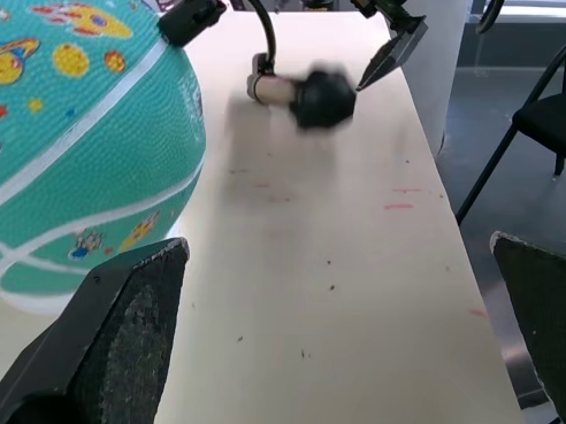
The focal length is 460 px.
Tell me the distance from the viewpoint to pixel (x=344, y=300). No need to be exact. 25 cm
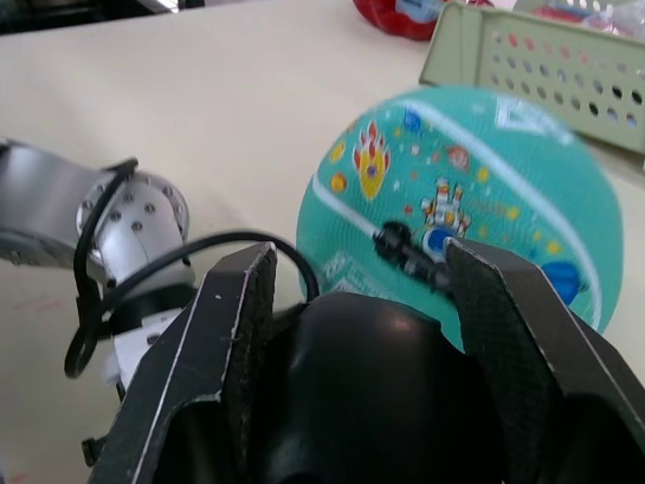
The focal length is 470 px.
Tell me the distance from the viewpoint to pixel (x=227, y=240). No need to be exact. 21 cm
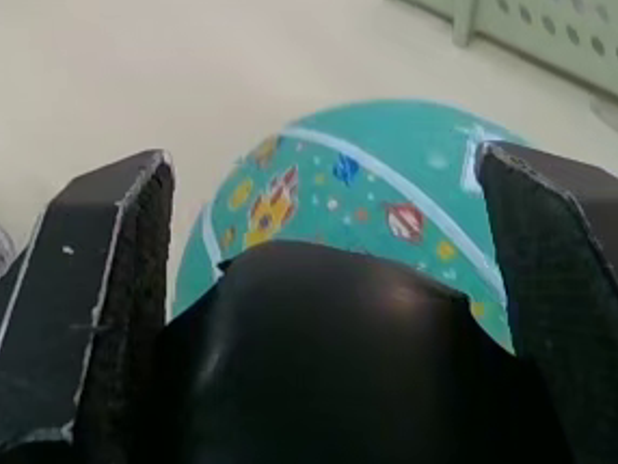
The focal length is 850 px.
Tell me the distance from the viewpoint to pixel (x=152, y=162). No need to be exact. 9 cm
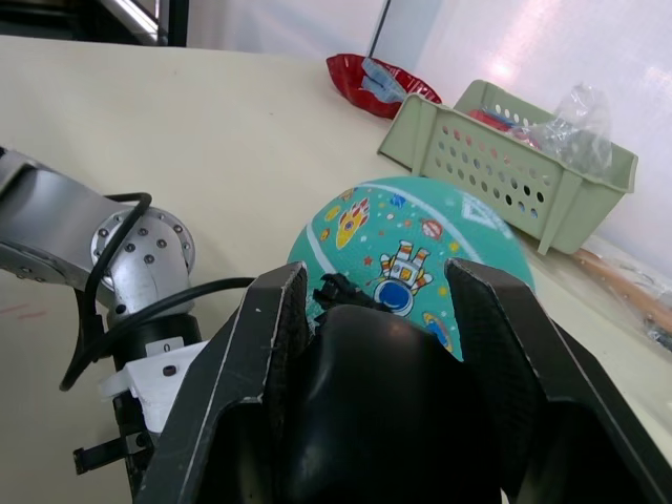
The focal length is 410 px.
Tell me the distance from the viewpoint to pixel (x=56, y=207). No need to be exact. 23 cm
